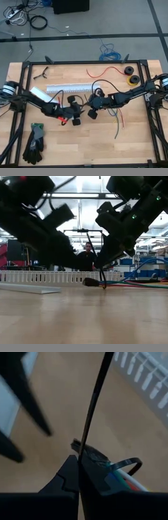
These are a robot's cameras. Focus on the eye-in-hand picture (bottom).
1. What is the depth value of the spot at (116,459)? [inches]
6.5
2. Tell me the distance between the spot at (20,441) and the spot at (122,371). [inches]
6.4
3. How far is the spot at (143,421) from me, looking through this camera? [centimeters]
18.5
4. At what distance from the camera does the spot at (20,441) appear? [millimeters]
171
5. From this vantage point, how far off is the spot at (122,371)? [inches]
8.5
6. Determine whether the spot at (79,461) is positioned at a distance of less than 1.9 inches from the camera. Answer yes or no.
no
